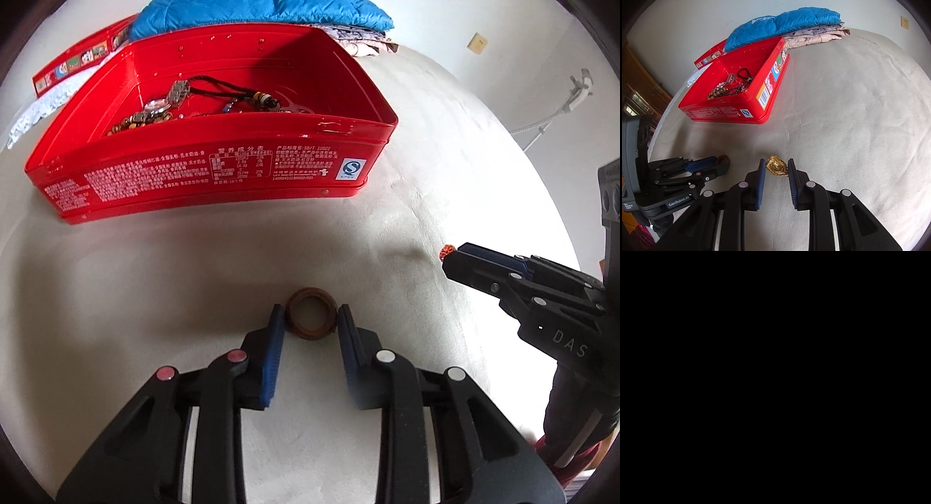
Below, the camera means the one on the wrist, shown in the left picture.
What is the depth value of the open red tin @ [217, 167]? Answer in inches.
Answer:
About 4.6 inches from the camera.
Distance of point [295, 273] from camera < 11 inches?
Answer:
yes
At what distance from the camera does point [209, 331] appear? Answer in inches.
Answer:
Close to 4.5 inches.
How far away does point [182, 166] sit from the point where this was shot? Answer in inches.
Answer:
Roughly 4.3 inches.
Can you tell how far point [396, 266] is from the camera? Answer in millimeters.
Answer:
Roughly 156 millimeters.
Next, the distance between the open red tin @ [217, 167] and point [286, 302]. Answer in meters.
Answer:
The distance is about 0.084 meters.
